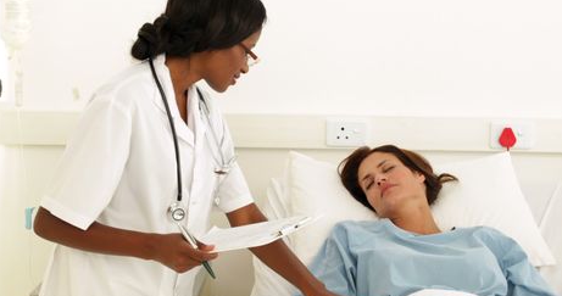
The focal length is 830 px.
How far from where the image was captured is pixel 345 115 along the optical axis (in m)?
2.70

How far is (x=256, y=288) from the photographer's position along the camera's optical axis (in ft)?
7.48

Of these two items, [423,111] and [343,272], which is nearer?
[343,272]

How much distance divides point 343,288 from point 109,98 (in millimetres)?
817

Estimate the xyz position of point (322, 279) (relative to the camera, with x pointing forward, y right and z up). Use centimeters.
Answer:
(213, 11, -34)

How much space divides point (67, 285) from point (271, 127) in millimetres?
1063

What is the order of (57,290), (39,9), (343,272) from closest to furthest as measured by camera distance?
(57,290), (343,272), (39,9)

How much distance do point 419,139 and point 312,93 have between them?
14.9 inches

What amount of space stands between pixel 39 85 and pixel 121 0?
1.25 ft

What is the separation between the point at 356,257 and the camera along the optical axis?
218 centimetres

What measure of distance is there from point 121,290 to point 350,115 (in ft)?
3.90

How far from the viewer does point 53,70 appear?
267 cm

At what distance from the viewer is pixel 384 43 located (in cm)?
266

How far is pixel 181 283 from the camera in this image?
6.17ft

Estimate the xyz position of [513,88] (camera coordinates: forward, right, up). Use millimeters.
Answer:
(2680, 754, 193)

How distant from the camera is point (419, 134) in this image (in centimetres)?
268

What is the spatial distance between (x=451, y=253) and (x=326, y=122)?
72 centimetres

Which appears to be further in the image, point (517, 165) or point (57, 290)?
point (517, 165)

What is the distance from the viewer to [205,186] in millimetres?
1820

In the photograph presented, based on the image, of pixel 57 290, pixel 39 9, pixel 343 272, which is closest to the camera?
pixel 57 290

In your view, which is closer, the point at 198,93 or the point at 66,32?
the point at 198,93

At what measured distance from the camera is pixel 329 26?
8.72 ft

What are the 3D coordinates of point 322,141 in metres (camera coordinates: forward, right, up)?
(2.69, 0.13, 0.02)
